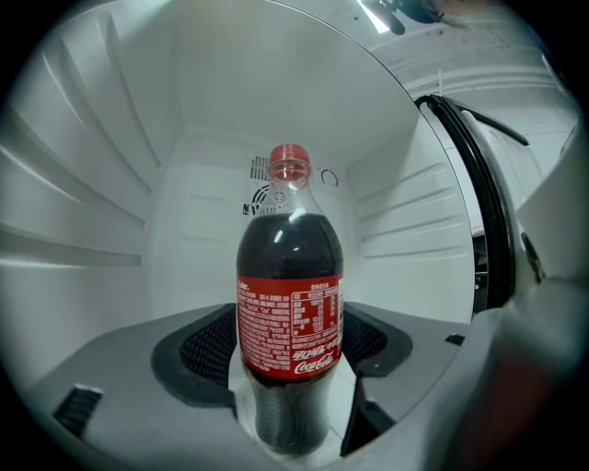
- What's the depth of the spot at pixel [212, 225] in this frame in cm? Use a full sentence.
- The spot at pixel [212, 225] is at a depth of 17.0 cm.
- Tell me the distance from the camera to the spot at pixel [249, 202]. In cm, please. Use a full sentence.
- Seen from the camera, the spot at pixel [249, 202] lies at a depth of 19.8 cm.
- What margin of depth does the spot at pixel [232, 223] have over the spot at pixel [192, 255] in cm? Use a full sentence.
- The range offset of the spot at pixel [232, 223] beyond the spot at pixel [192, 255] is 3.0 cm.
